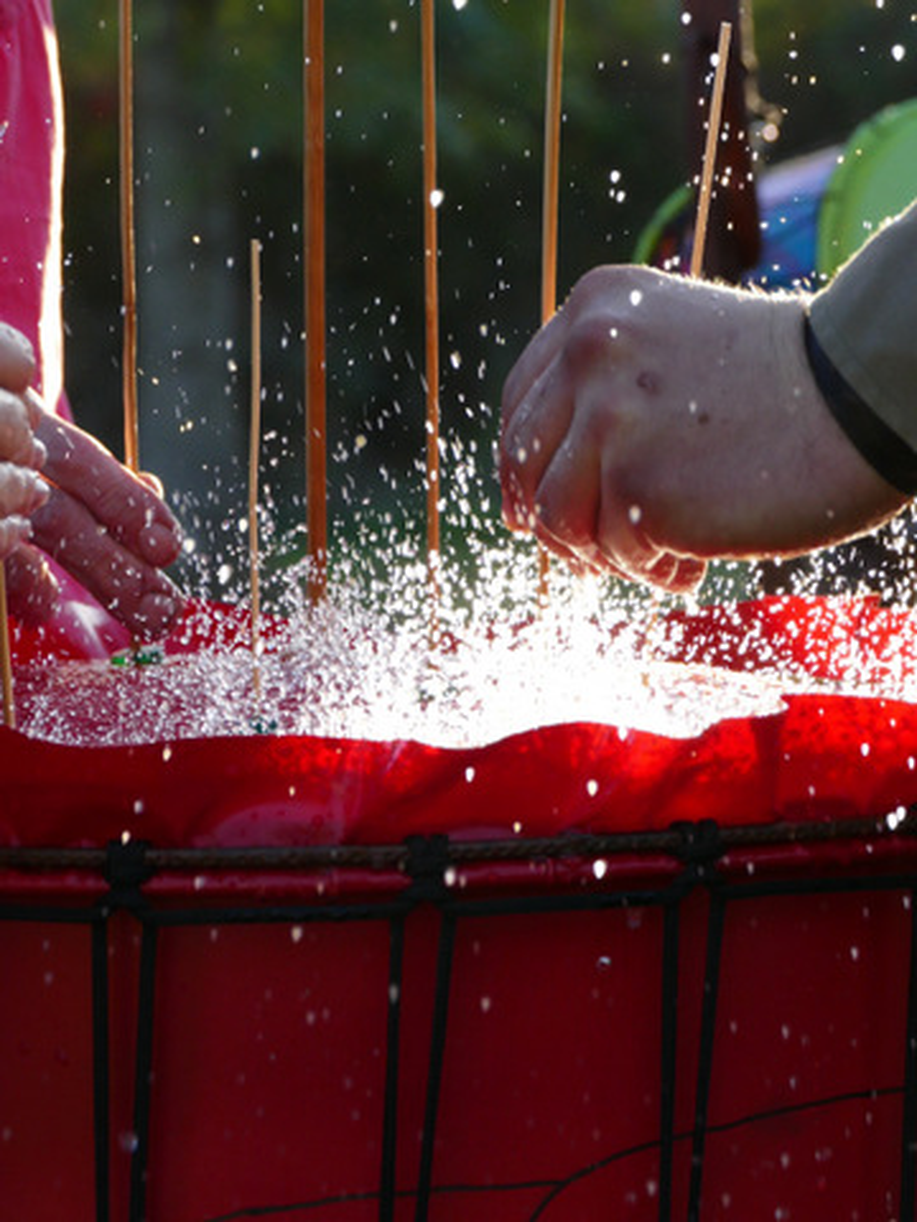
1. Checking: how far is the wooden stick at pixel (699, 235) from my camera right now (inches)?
36.7 inches
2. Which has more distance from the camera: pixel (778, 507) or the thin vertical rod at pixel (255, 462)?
the thin vertical rod at pixel (255, 462)
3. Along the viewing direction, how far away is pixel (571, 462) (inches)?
29.5 inches
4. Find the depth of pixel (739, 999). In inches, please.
31.2 inches
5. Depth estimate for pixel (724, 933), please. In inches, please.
30.9 inches
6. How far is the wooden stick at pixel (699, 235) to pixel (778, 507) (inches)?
8.8 inches
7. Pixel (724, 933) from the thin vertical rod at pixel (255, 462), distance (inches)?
9.5 inches
